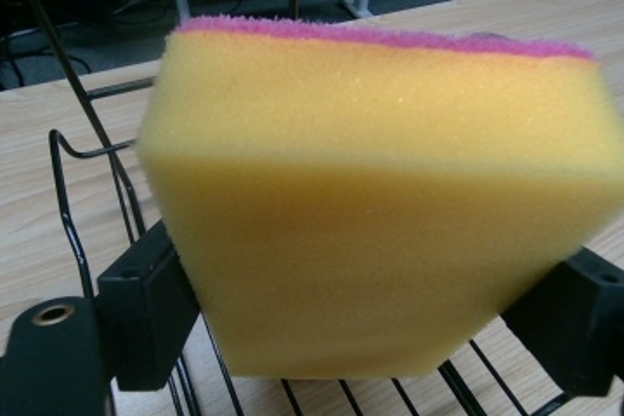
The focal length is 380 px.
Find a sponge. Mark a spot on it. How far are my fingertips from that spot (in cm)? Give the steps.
Where the fingertips would meet: pixel (340, 233), depth ≈ 11.4 cm
Sponge: pixel (383, 200), depth ≈ 4.9 cm
Forward = object depth − fingertip depth = 4.9 − 11.4 = -6.5 cm
Right of the fingertips ≈ 0.0 cm
Down from the fingertips ≈ -0.9 cm
Distance = √(forward² + right² + down²) = √((-6.5)² + 0.0² + (-0.9)²) = 6.6 cm
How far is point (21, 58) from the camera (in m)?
1.362
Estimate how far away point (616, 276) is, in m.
0.065
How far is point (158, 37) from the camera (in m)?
1.453
